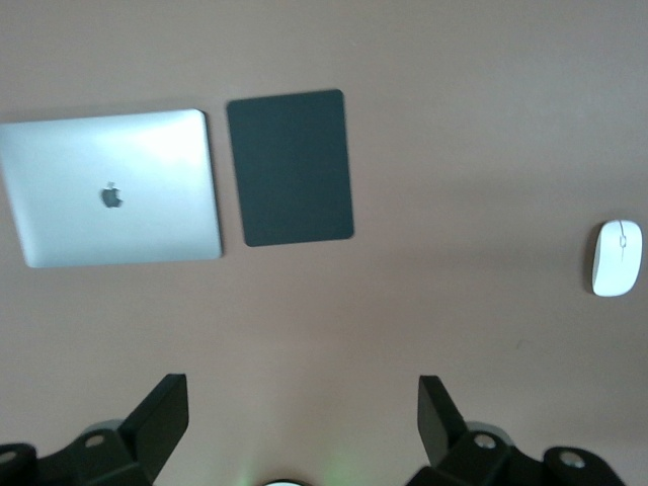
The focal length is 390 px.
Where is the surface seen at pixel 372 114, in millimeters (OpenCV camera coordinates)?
(61, -181, 535)

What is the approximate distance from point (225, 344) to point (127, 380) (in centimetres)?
18.1

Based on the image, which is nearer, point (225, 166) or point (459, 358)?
point (225, 166)

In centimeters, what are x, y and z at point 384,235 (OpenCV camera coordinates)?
(8.3, -1.7, 57.4)

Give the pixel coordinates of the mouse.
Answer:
(617, 257)

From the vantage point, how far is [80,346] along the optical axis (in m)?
0.63

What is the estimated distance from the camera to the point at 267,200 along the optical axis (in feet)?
1.85

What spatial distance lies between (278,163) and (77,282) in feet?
1.21

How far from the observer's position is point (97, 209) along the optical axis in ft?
1.88

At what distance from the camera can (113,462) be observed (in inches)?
3.65

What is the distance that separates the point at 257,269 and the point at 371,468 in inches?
15.69

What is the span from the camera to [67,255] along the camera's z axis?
59.4 centimetres

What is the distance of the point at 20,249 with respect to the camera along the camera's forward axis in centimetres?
59.4

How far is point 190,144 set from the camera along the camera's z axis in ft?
1.78

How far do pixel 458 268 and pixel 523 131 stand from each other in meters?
0.21

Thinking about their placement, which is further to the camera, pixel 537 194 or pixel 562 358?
pixel 562 358

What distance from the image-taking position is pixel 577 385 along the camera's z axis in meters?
0.62

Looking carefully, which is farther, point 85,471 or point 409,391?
point 409,391
